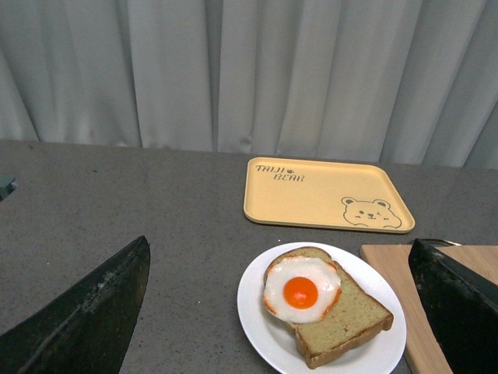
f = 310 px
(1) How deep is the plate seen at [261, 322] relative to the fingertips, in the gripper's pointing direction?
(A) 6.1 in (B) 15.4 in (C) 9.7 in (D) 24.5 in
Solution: A
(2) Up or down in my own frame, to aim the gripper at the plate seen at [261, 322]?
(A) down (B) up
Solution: A
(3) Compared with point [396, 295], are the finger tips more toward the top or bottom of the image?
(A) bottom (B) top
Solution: B
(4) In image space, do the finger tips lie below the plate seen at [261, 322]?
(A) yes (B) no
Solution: B
